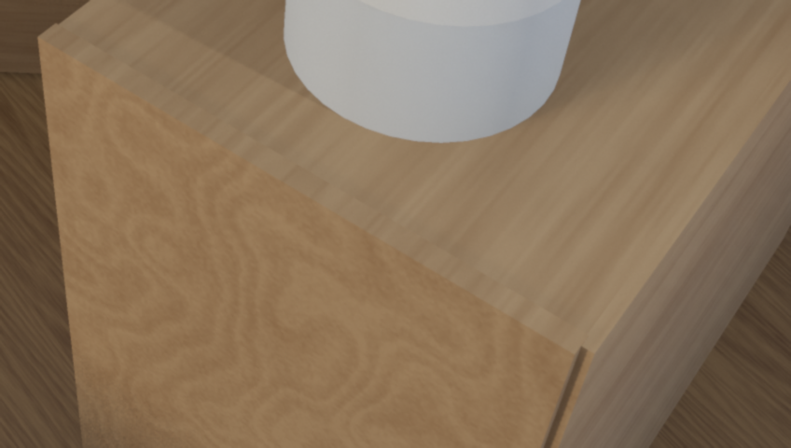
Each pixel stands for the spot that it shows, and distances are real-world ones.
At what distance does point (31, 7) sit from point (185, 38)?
1.323 feet

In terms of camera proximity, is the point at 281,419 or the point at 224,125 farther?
the point at 281,419

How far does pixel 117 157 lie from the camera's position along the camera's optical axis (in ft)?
1.264

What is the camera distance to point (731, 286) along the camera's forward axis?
610 millimetres

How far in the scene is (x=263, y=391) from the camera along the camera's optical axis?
1.382 feet

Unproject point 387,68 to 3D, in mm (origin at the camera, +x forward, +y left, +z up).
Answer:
(346, 2, 38)

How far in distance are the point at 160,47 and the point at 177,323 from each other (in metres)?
0.092

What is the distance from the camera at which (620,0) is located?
0.406 m

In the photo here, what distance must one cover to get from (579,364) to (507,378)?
21 mm

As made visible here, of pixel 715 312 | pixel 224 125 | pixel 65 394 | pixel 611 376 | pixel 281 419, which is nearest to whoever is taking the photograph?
pixel 224 125

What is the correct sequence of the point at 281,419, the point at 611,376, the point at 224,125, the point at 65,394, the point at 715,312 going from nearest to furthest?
the point at 224,125 < the point at 611,376 < the point at 281,419 < the point at 715,312 < the point at 65,394

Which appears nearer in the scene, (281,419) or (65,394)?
(281,419)

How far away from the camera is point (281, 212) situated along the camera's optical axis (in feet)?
1.171

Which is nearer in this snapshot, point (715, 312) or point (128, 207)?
point (128, 207)

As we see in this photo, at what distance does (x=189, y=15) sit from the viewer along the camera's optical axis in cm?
38.3

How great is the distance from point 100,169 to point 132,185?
1.2 centimetres

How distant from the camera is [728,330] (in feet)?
2.399

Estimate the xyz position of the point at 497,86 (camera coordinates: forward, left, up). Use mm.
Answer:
(352, -25, 34)

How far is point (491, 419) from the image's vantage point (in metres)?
0.361

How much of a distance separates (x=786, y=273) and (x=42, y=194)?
39.4 centimetres

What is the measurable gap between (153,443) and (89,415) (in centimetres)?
3.2

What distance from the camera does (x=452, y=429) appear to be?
37.5 centimetres

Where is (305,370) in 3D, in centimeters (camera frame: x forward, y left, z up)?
(39.9, 2.5, -4.1)
